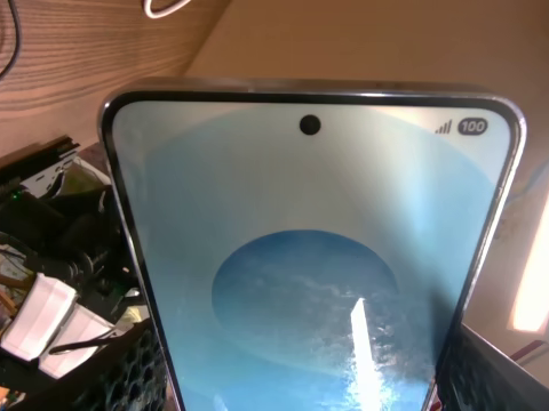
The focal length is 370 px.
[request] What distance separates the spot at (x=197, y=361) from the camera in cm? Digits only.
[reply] 9.0
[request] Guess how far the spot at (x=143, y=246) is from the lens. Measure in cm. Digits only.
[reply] 7.4
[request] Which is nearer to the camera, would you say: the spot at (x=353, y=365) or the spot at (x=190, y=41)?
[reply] spot at (x=353, y=365)
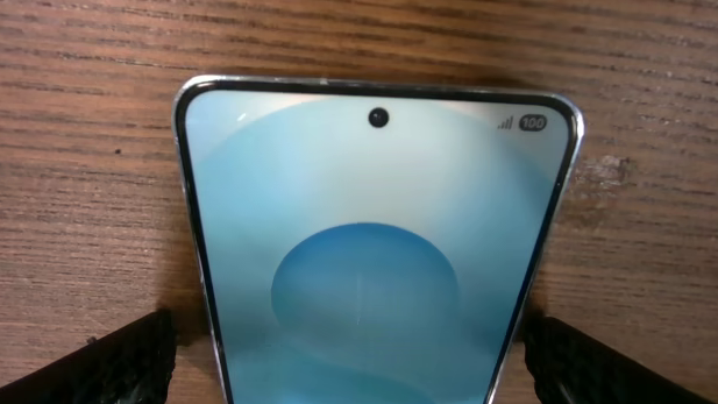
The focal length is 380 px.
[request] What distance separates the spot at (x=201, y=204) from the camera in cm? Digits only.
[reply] 7.1
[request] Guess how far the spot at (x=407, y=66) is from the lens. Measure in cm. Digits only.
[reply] 6.8
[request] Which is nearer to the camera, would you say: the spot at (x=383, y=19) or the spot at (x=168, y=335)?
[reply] spot at (x=383, y=19)
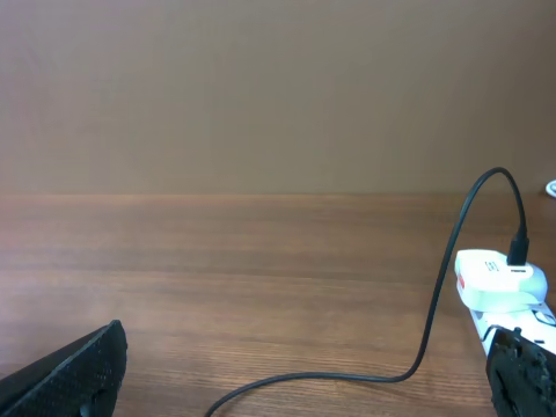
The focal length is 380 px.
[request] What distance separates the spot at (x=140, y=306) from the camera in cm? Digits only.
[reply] 41.1
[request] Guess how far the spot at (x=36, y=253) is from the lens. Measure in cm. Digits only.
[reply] 53.3
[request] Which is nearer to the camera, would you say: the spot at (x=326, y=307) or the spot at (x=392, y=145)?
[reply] spot at (x=326, y=307)
